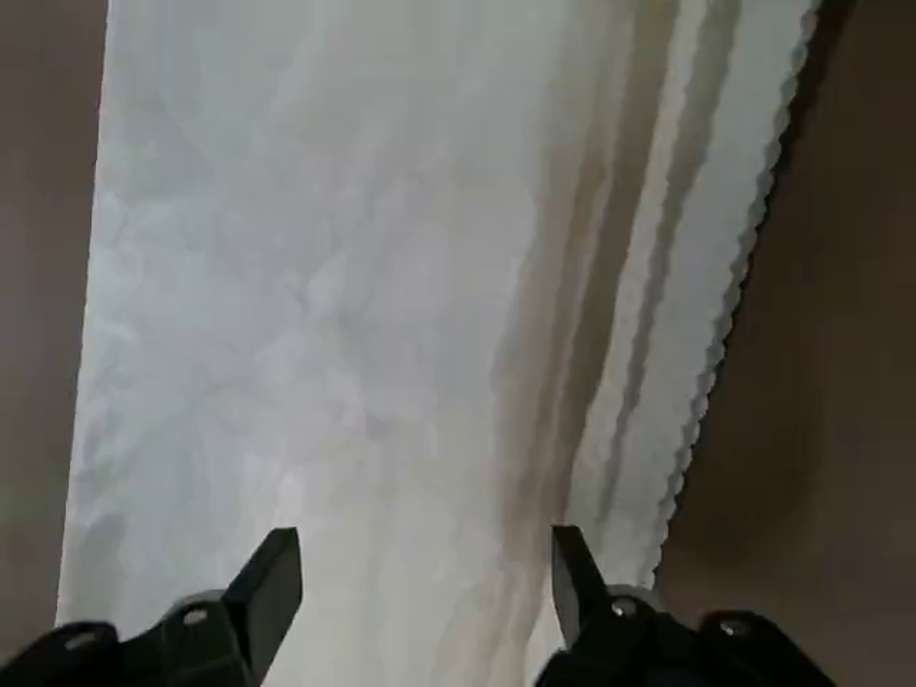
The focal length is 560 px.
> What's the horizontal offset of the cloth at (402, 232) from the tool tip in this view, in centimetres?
1.2 cm to the left
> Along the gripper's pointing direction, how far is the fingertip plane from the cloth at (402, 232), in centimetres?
Approximately 5.5 cm
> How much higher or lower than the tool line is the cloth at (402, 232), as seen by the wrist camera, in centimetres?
9.0 cm up
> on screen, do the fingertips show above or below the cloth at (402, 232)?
Below
